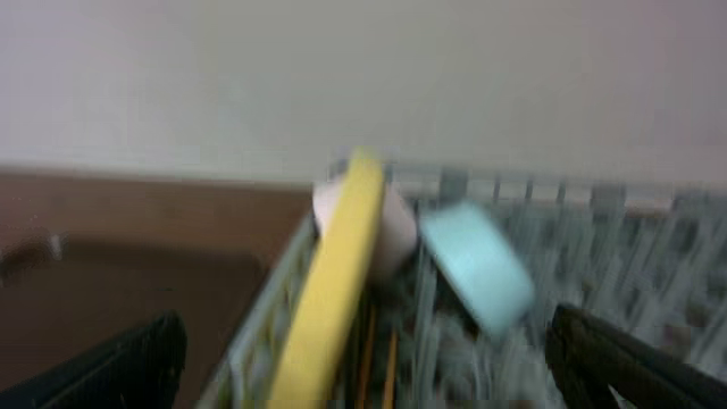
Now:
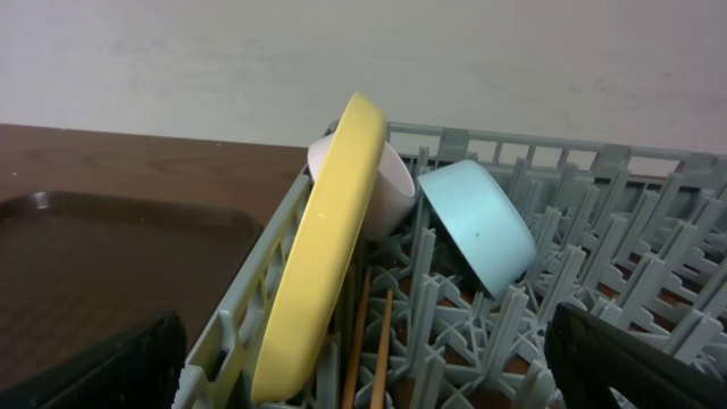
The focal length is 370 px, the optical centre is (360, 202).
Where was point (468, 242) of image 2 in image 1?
[469, 283]
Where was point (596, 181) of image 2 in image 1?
[594, 218]
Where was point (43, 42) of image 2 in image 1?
[64, 93]
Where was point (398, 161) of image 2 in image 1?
[400, 204]
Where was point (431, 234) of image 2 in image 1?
[432, 277]
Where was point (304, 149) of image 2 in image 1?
[307, 192]
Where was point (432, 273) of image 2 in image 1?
[434, 314]
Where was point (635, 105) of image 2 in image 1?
[627, 143]
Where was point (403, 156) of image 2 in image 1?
[406, 196]
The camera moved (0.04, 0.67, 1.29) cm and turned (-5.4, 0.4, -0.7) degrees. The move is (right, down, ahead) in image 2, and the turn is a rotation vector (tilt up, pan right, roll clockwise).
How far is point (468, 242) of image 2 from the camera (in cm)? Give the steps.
Match in image 1: (469, 283)
Lens distortion: small
Corrected for the turn = (469, 283) rotated by (5.4, -0.4, 0.7) degrees = (464, 248)
Shift in y = 248 - 242 = 6 px, too small to triangulate
Depth by eye ~ 25.7 cm
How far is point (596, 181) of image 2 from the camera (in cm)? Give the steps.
Match in image 1: (594, 218)
Lens distortion: small
Corrected for the turn = (594, 218) rotated by (5.4, -0.4, 0.7) degrees = (590, 186)
Shift in x = 590 - 596 = -6 px, too small to triangulate
Depth by eye ~ 45.5 cm
